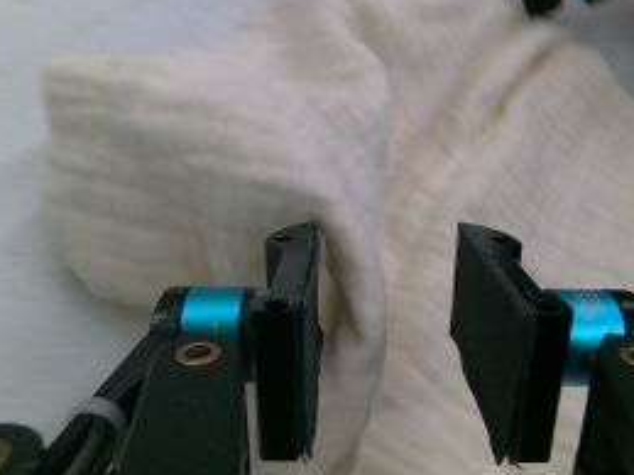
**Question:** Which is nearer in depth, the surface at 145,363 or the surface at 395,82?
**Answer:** the surface at 145,363

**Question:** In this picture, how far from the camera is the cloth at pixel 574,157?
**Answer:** 0.226 m

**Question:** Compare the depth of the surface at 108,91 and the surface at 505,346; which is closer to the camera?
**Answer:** the surface at 505,346

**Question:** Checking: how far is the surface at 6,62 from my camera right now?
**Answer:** 0.179 m

